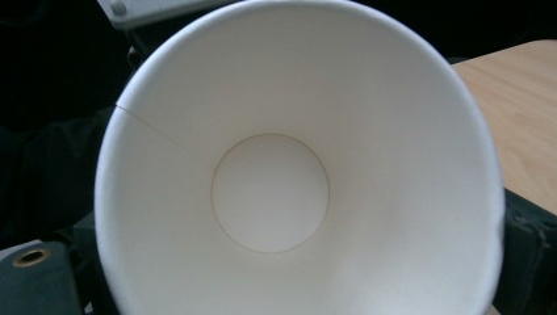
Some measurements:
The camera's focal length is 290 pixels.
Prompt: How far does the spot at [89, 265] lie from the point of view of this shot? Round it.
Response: 2 in

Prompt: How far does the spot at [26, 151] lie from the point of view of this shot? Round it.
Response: 12 in

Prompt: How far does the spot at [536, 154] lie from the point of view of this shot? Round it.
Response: 11 in

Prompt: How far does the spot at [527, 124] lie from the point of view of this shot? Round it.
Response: 13 in

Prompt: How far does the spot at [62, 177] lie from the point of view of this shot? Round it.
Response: 12 in

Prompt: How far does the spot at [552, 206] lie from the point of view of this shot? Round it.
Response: 9 in

